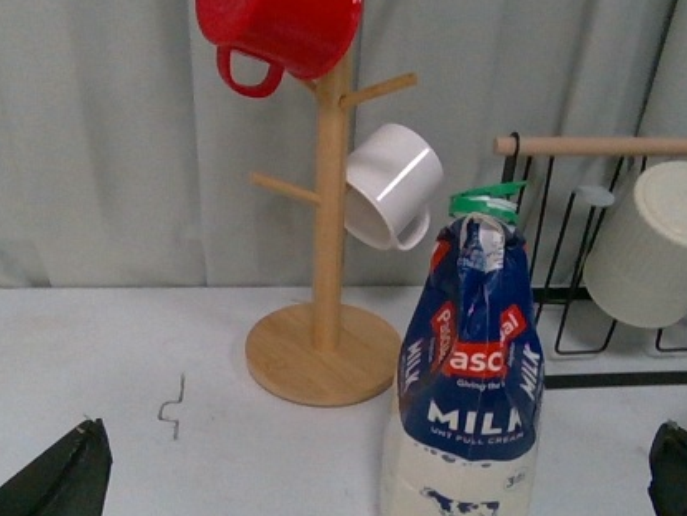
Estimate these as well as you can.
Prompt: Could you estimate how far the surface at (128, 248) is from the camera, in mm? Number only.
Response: 580

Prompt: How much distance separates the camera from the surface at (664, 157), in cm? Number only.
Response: 52.2

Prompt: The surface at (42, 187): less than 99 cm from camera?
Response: Yes

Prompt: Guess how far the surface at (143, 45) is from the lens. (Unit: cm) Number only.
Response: 48.3

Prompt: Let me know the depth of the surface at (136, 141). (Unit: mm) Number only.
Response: 521

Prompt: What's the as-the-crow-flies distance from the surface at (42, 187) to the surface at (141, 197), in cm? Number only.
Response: 8.0

